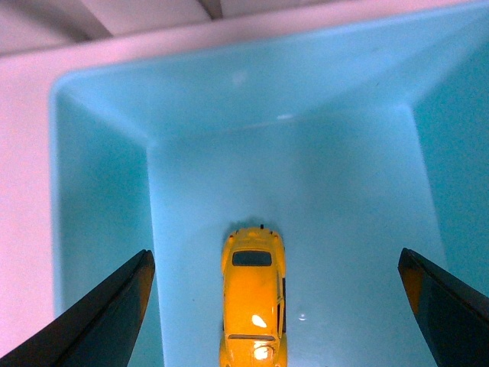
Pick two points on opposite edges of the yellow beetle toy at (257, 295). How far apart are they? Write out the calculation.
Actual span: about 4.3 cm
Edge pixels: (223, 295), (285, 295)
Span in pixels = 285 - 223 = 62 px
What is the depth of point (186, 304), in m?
0.234
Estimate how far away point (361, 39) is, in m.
0.154
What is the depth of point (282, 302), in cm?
20.6
